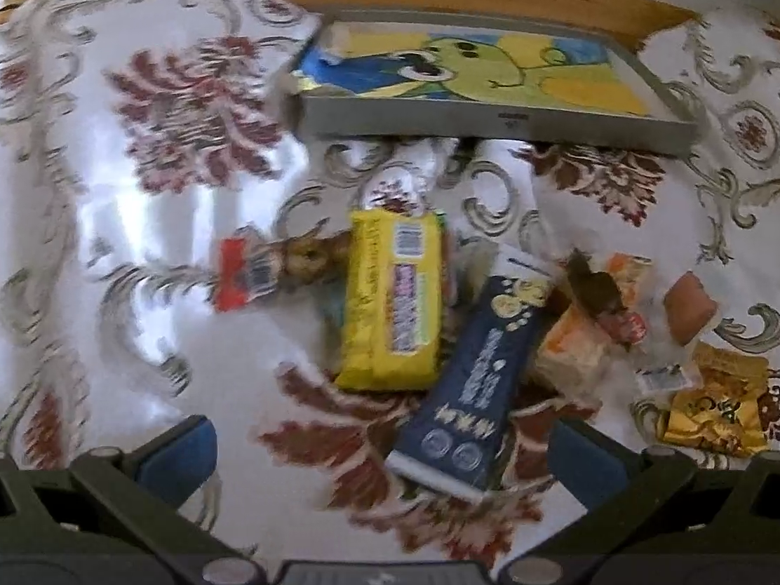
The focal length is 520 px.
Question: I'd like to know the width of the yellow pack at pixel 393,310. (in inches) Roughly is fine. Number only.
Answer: 2

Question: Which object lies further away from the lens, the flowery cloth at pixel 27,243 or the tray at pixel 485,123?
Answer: tray

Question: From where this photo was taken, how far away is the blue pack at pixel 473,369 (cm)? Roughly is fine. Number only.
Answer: 25

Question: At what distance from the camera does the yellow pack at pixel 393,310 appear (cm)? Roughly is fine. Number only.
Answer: 28

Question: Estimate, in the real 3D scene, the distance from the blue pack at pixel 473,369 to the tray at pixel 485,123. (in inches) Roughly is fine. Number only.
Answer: 9

